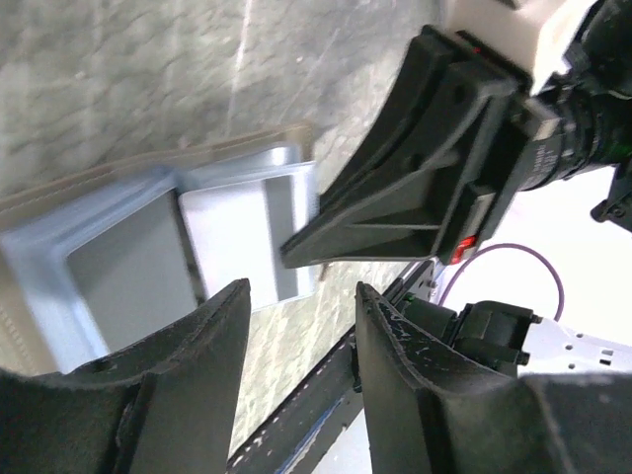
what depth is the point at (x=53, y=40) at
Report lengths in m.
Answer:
0.149
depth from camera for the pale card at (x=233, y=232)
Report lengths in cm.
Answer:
20.3
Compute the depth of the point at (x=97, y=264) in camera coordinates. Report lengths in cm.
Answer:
17.9
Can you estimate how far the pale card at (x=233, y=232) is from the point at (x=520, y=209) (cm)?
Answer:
58.6
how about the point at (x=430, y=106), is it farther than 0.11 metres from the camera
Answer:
yes
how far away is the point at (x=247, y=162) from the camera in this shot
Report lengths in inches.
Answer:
7.6
